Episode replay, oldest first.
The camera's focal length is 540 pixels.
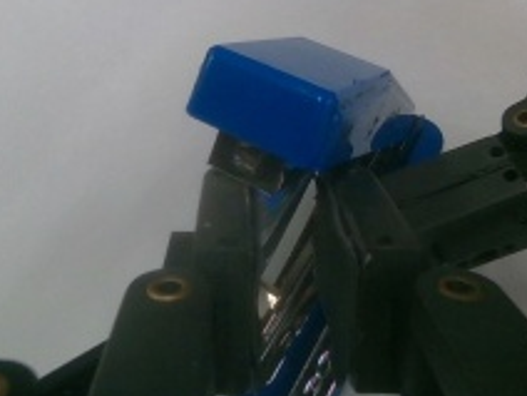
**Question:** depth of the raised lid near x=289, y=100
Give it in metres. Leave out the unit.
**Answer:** 0.083

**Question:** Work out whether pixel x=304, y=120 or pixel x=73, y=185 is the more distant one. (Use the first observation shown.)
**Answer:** pixel x=73, y=185

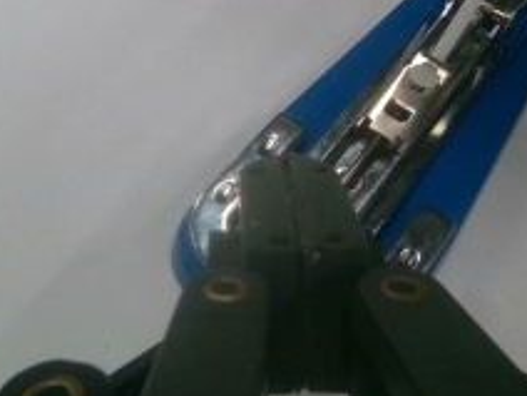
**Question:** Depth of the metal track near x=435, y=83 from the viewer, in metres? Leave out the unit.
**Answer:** 0.137

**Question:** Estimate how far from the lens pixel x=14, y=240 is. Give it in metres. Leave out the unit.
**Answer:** 0.137

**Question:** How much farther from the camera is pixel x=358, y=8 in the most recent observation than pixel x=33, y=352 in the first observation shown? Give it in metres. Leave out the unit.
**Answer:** 0.025

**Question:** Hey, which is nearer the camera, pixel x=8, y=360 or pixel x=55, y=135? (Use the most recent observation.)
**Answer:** pixel x=8, y=360

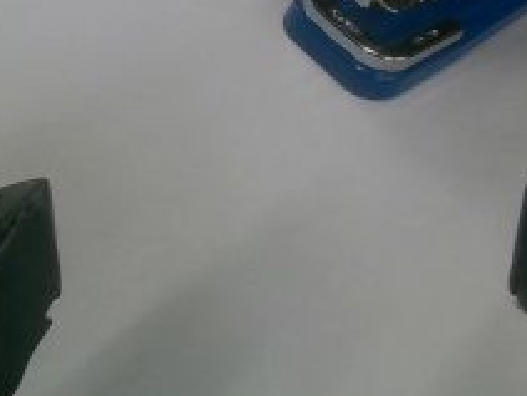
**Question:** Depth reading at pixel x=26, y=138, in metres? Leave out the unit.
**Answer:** 0.167

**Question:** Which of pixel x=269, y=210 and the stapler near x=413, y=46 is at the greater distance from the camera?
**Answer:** stapler near x=413, y=46

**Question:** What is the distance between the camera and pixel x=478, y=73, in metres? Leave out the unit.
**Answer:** 0.223

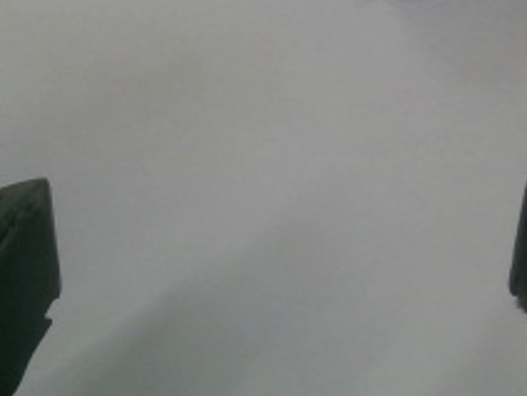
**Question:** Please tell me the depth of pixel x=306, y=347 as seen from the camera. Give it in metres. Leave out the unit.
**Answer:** 0.144

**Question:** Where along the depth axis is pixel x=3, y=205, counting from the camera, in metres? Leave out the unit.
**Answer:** 0.081

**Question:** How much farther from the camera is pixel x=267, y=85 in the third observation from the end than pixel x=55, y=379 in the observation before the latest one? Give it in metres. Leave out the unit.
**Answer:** 0.037

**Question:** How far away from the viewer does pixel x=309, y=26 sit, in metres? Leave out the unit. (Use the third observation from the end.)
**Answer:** 0.182

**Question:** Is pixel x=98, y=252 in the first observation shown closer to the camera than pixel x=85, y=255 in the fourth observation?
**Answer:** no

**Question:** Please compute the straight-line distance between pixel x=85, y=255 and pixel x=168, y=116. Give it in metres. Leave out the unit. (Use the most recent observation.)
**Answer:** 0.056

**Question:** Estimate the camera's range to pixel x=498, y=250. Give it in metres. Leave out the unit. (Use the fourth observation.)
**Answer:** 0.174

